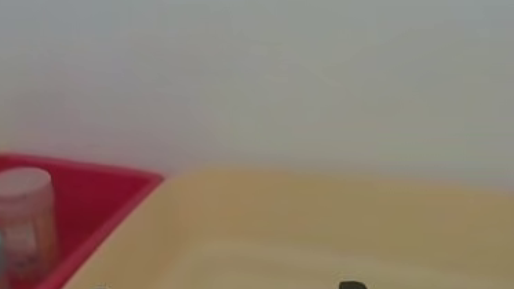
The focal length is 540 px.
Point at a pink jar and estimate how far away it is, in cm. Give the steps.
Location: (21, 193)
Edge pixels: (15, 168), (37, 277)
Span in pixels = sqrt((37 - 15)^2 + (277 - 168)^2) = 111 px
True span: about 8.9 cm
Depth = focal length * true span / span in pixels = 540 * 8.9 / 111 = 43.3 cm
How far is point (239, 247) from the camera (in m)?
0.473
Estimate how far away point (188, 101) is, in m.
0.469
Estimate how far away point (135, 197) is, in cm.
42.2
